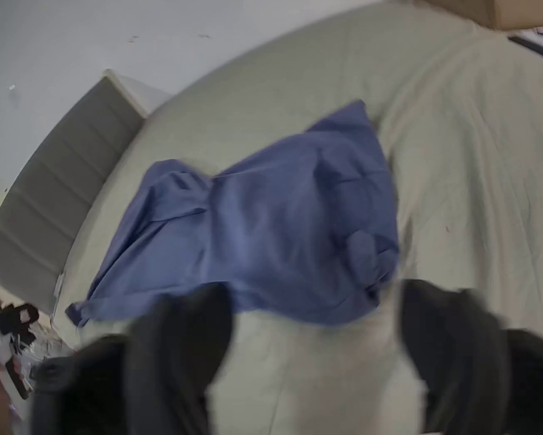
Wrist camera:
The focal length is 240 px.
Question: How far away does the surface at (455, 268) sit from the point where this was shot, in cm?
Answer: 15.7 cm

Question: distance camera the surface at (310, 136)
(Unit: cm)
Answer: 29.2 cm

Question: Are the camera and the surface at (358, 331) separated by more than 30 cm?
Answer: no

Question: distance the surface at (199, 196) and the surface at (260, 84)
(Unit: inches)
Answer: 14.7 in

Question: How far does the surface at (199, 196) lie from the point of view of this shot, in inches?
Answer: 13.7 in

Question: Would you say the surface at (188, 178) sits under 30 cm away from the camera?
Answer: no

